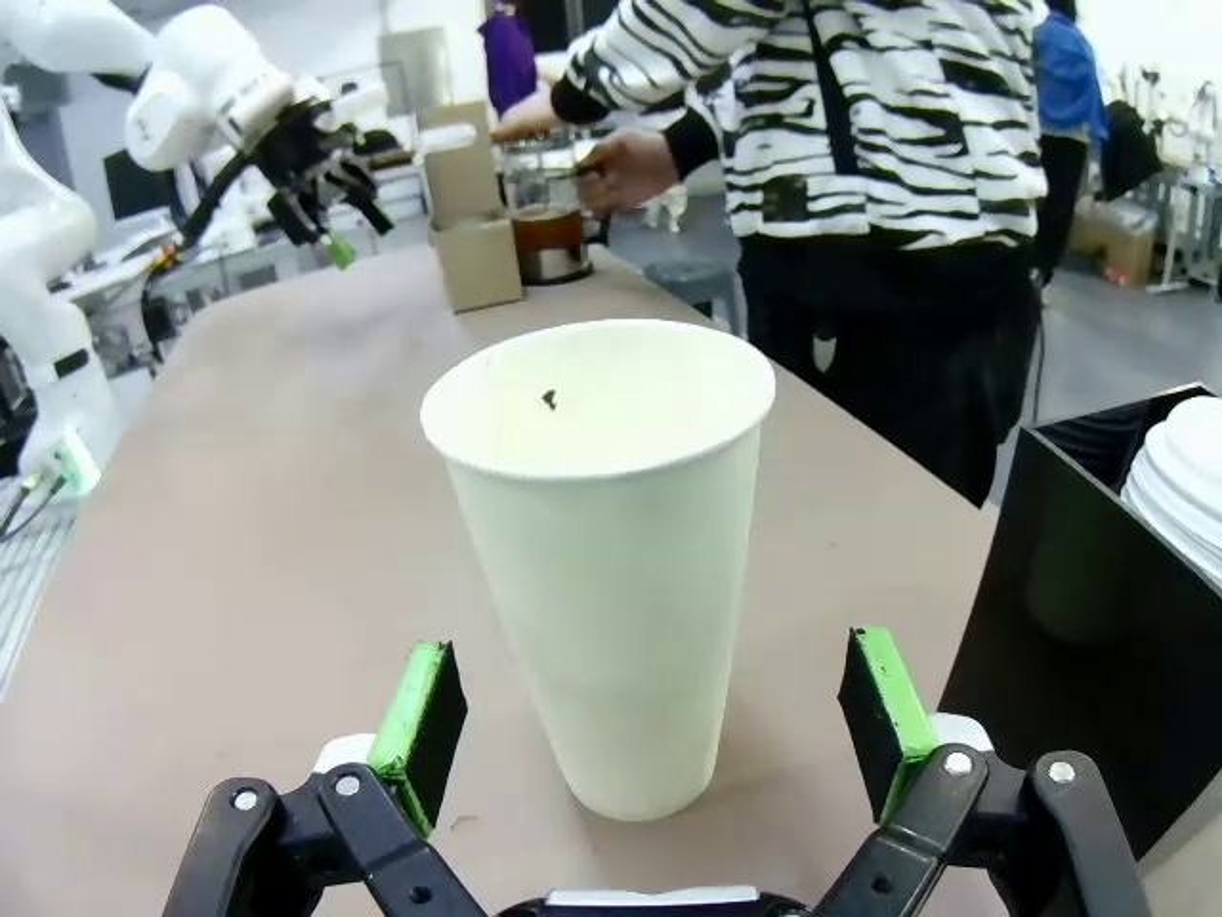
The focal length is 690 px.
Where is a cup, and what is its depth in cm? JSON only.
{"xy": [613, 554], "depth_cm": 15.2}
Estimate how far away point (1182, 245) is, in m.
3.214
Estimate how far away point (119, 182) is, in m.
2.470
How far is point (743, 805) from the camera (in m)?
0.236
